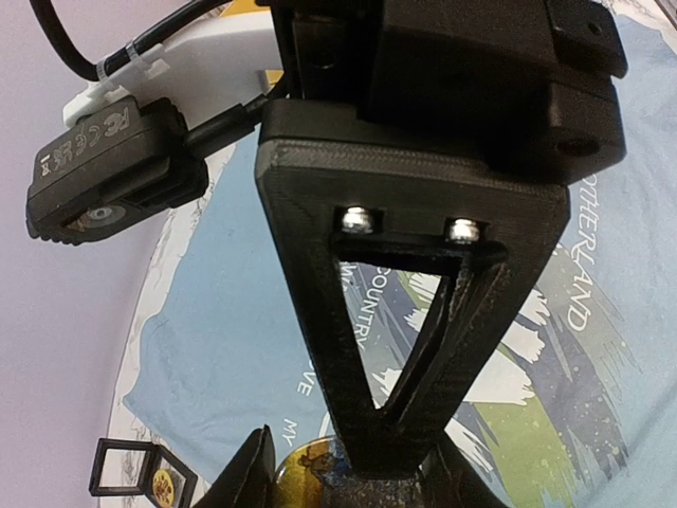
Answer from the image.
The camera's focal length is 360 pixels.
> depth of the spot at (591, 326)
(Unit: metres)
About 0.200 metres from the camera.
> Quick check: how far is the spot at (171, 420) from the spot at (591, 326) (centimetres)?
roughly 39.6 centimetres
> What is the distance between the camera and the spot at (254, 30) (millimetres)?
I'd estimate 65 millimetres.
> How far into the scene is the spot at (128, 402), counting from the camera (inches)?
Around 14.4 inches.
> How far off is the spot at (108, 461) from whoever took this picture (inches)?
14.2 inches, roughly.
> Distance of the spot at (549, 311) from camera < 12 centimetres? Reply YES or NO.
NO
